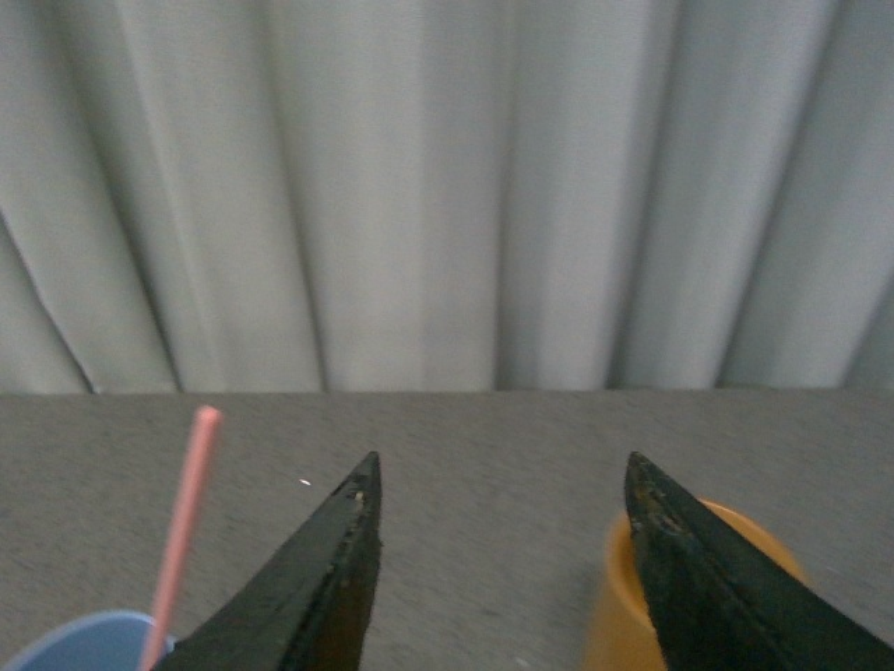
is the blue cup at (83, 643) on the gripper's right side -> No
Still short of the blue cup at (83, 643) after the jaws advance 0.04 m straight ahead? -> Yes
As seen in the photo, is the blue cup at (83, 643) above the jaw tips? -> No
